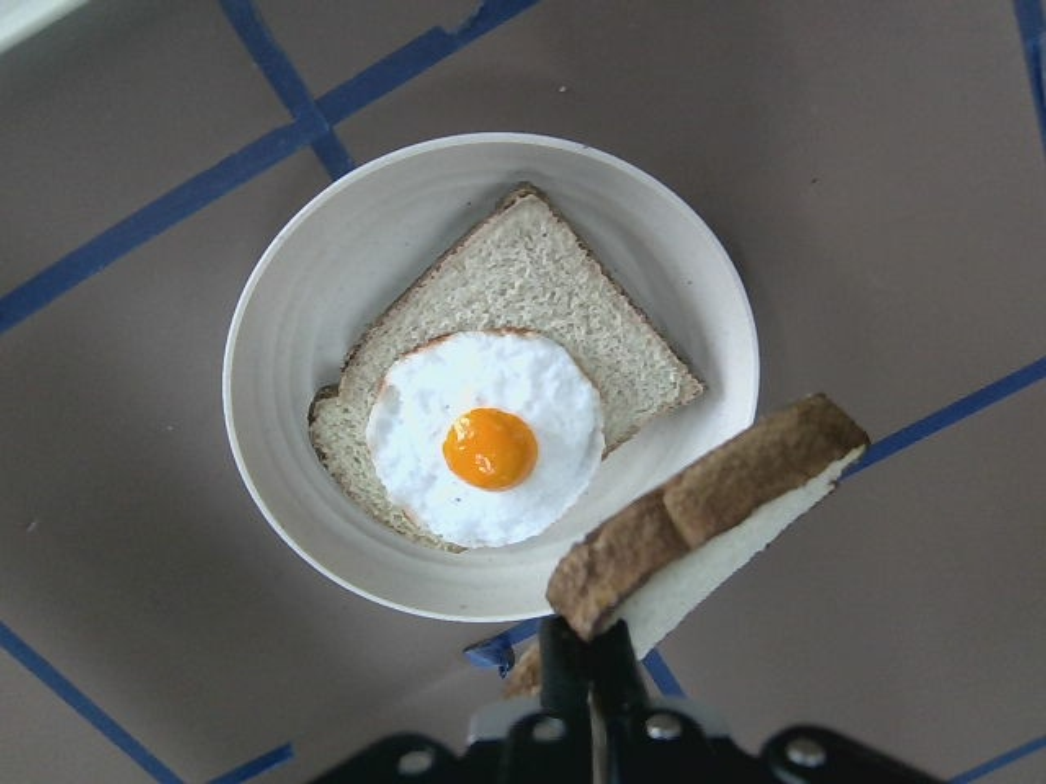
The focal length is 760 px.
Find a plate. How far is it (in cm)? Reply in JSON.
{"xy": [288, 329], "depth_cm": 27.2}
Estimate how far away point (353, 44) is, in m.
0.252
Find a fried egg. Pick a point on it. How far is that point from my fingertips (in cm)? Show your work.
Where the fingertips would meet: pixel (582, 665), depth ≈ 16.0 cm
Fried egg: pixel (489, 448), depth ≈ 28.2 cm
Ahead = object depth - fingertip depth = 28.2 - 16.0 = 12.2 cm
Right of the fingertips ≈ -2.5 cm
Down from the fingertips ≈ -3.7 cm
Total distance = √(ahead² + right² + down²) = √(12.2² + (-2.5)² + (-3.7)²) = 13.0 cm
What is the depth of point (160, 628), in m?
0.339
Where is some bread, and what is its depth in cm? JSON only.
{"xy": [719, 523], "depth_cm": 15.3}
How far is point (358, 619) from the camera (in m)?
0.350
